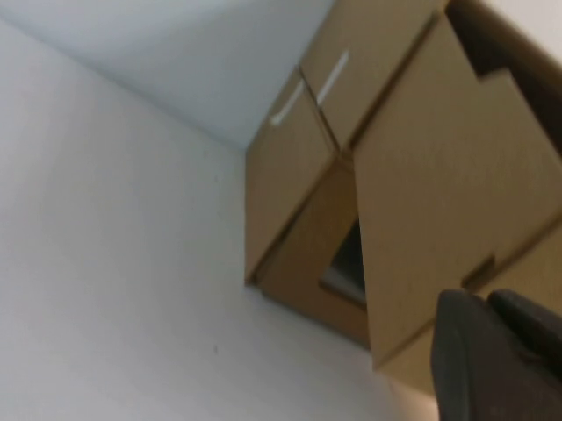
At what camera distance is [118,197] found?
484 mm

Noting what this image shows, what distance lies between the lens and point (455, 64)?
1.073 ft

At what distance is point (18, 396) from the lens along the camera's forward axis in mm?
270

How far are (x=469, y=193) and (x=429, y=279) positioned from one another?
4.5 cm

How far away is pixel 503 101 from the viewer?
264 mm

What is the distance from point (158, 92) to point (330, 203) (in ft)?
1.30

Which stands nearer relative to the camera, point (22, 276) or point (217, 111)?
point (22, 276)

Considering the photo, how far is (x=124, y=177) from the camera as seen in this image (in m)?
0.52

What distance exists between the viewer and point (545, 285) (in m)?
0.21

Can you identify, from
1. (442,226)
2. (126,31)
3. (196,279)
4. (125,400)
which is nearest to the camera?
(442,226)

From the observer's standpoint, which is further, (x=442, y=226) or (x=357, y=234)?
(x=357, y=234)

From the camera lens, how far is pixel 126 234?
1.451 ft

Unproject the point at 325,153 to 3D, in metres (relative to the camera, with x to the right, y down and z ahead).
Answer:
(0.041, -0.054, 0.455)

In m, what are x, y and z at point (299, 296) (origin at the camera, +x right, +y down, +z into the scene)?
(0.020, 0.074, 0.482)

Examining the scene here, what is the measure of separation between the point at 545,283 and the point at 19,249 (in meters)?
0.31

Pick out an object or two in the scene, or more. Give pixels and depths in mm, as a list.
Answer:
- brown cardboard sleeve [286,184]: 514 mm

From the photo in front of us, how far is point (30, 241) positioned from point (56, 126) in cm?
19.9

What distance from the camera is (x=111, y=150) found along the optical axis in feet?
1.82
